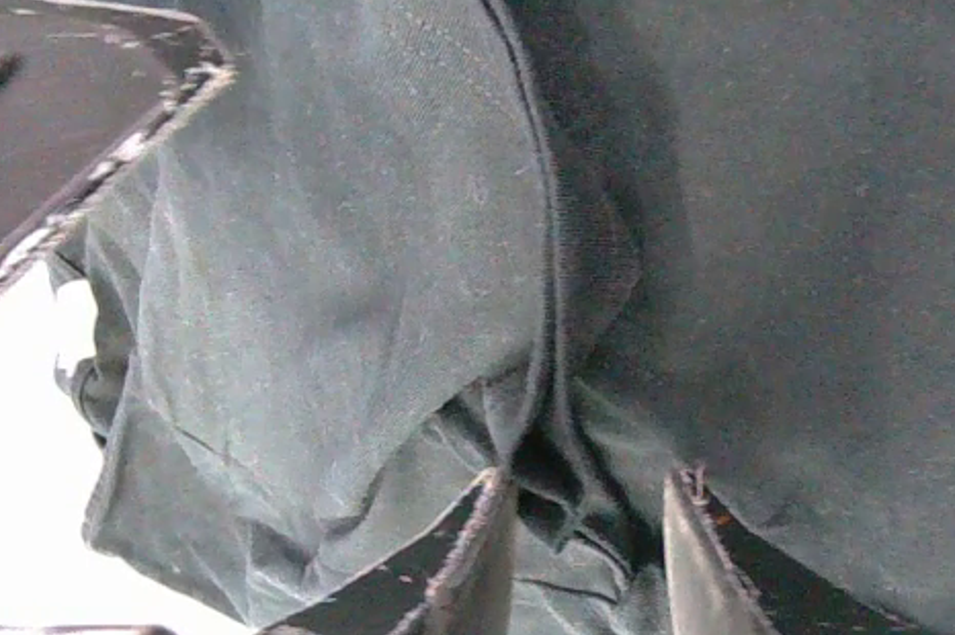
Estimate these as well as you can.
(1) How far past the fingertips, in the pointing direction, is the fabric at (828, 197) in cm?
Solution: 1.6 centimetres
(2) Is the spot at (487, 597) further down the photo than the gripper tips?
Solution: yes
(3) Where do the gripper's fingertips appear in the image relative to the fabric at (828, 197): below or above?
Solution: below
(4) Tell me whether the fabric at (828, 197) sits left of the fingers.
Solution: no
